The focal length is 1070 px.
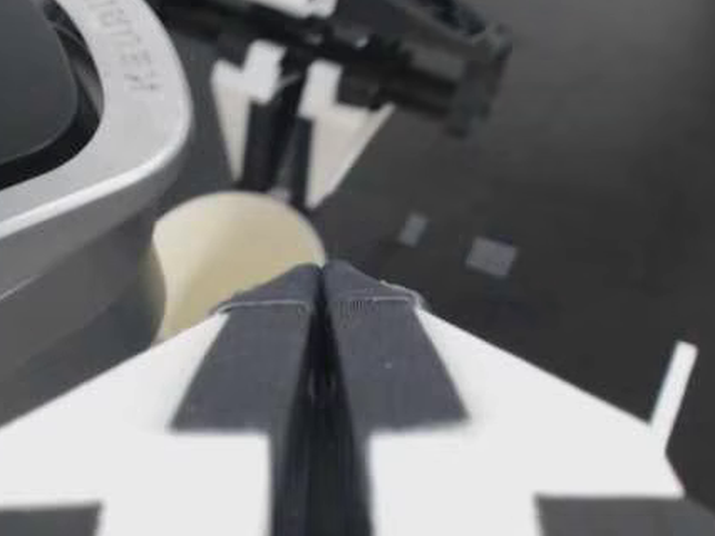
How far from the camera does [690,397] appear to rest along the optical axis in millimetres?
512

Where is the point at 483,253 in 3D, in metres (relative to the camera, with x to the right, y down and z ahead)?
(0.065, -0.007, 0.557)

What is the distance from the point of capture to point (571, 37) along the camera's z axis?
619mm

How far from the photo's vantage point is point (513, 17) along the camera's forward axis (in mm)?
629

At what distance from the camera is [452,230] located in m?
0.565

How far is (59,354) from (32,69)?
0.258 ft

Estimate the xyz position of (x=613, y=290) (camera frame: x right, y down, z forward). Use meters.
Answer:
(0.129, 0.011, 0.542)

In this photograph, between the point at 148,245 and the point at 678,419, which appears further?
the point at 678,419

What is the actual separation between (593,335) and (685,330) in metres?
0.045

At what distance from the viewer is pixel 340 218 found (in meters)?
0.574

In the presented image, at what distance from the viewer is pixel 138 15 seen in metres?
0.280

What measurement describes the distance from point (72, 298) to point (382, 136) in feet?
1.118

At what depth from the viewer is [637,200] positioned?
1.857 ft

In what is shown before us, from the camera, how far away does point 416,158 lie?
58.8 centimetres

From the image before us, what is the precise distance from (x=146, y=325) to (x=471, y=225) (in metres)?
0.274

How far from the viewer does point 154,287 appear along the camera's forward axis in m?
0.326

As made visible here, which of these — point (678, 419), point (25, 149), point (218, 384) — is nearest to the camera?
point (218, 384)

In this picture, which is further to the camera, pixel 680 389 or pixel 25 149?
pixel 680 389

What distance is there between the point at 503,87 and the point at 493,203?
7.7 cm

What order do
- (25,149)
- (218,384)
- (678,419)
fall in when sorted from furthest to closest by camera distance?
(678,419) > (25,149) > (218,384)

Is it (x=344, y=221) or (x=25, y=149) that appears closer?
(x=25, y=149)

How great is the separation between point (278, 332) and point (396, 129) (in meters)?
0.511

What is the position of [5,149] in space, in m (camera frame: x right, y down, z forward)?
(-0.082, -0.028, 0.246)
